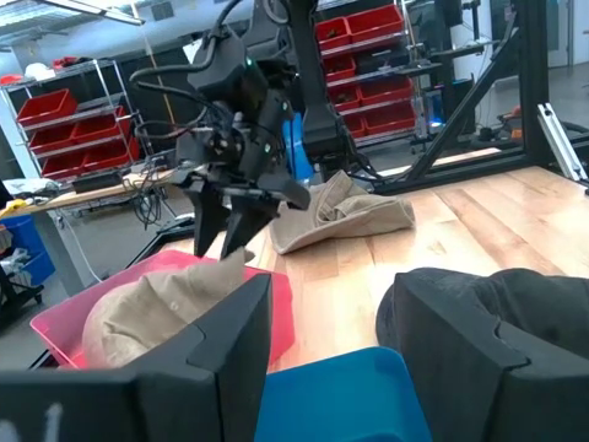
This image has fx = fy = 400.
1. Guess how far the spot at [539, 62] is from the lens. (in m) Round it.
0.66 m.
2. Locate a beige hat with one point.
[153, 312]
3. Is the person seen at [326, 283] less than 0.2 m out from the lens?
I can't tell, because I don't see any person.
